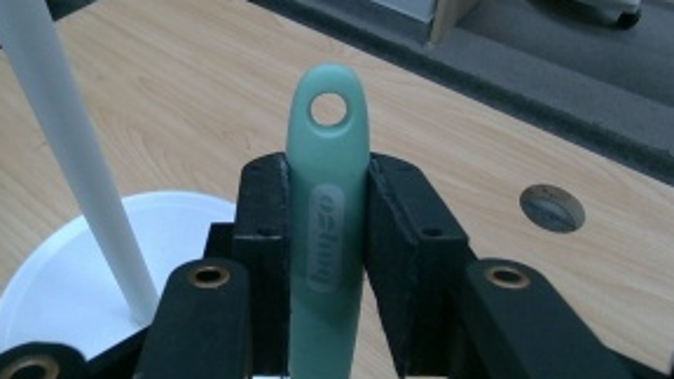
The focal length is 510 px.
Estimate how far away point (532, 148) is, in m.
0.451
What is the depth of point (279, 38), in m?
0.567
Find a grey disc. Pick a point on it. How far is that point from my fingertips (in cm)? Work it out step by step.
Where the fingertips would meet: at (322, 193), depth ≈ 11.2 cm
Grey disc: at (548, 207), depth ≈ 42.0 cm
Forward = object depth - fingertip depth = 42.0 - 11.2 = 30.8 cm
Right of the fingertips ≈ 21.2 cm
Down from the fingertips ≈ 3.0 cm
Straight-line distance = √(forward² + right² + down²) = √(30.8² + 21.2² + 3.0²) = 37.5 cm
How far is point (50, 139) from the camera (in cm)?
20.4
